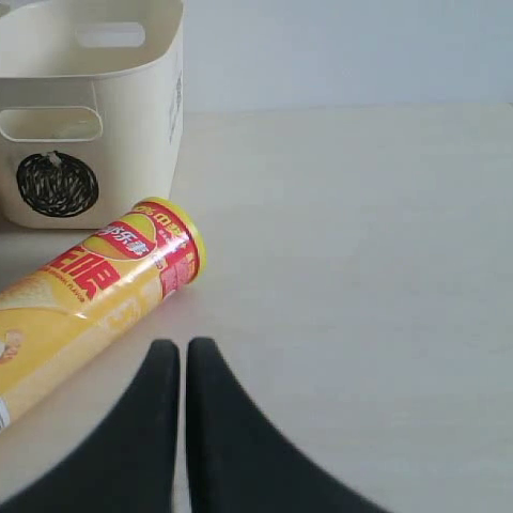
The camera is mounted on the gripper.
**Question:** How would you describe where the circle-marked bin at (68, 86) is, relative to the fingers, on all three gripper axes (mm)?
**Answer:** left 79 millimeters, up 40 millimeters, forward 284 millimeters

